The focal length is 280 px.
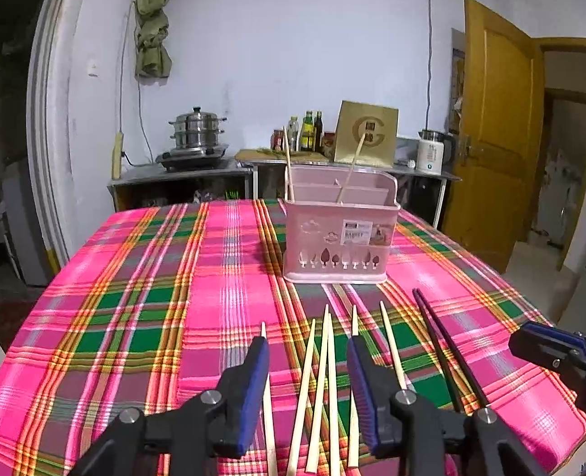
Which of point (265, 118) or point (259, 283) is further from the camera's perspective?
point (265, 118)

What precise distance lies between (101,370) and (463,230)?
1.851 meters

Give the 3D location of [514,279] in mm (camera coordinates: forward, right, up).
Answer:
(1754, 1829, -280)

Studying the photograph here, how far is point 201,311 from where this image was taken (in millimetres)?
302

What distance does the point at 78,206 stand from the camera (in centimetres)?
92.6

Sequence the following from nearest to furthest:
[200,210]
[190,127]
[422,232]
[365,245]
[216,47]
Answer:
[365,245], [422,232], [200,210], [190,127], [216,47]

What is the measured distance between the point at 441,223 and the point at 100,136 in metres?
1.906

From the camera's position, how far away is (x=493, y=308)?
314mm

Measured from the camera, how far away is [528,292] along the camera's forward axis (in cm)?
157.5

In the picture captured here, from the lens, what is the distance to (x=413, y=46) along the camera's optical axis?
1.412 metres

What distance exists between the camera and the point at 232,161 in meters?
1.362

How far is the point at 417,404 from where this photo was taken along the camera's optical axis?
6.6cm

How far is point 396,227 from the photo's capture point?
1.901 feet

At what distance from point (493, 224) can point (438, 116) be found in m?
0.838

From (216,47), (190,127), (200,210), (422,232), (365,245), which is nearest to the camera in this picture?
(365,245)

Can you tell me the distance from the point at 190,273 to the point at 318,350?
21.9 cm

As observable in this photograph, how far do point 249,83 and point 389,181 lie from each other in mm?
1449

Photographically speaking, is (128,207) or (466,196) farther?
(466,196)

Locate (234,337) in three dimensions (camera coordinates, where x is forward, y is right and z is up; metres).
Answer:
(0.269, -0.061, -0.100)

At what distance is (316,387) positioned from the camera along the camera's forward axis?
21.5 centimetres

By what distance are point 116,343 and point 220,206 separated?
0.462 m

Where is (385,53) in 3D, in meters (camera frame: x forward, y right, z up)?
(1.436, 0.561, 1.212)

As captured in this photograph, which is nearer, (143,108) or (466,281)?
(466,281)
